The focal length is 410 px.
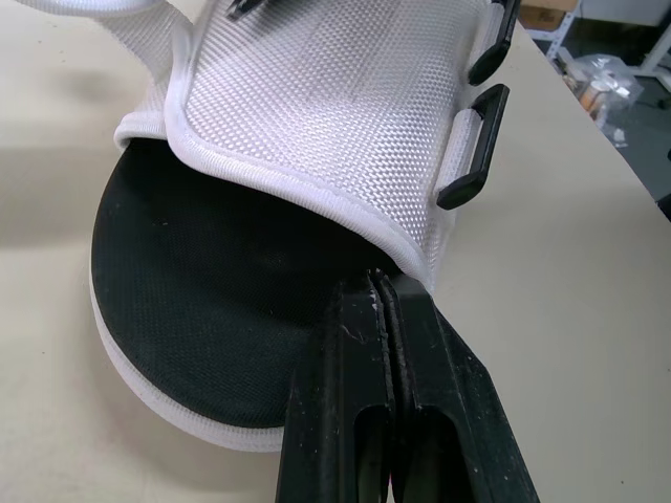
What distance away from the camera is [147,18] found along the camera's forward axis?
0.099 metres

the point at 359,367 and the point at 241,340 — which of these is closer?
the point at 359,367

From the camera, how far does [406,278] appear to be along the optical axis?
0.288 ft

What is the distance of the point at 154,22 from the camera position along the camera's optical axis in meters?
0.101

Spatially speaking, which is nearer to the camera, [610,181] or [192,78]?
[192,78]

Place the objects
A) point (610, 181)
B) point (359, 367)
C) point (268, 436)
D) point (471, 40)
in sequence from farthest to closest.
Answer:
point (610, 181)
point (471, 40)
point (268, 436)
point (359, 367)

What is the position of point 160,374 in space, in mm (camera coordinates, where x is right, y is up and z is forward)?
(-38, -27, 89)

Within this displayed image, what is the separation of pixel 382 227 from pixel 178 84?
0.061 metres

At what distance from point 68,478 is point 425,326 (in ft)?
0.274

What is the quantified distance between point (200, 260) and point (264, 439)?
0.046 meters

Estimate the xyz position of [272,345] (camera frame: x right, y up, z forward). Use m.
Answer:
(-0.015, -0.021, 0.094)

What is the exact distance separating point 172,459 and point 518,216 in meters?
0.130

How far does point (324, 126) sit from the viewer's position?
93 mm

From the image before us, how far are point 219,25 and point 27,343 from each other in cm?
9.5

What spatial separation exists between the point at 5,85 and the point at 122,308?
0.139 meters

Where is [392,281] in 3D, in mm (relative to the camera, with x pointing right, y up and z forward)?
(11, -6, 84)

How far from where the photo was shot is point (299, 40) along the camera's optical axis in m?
0.103

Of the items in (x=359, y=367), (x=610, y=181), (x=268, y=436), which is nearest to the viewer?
(x=359, y=367)

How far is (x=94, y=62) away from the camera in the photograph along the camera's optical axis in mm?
182

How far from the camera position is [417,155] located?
97 mm

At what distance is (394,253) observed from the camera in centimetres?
8.8

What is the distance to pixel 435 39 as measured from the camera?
0.363 ft

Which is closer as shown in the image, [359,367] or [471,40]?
[359,367]
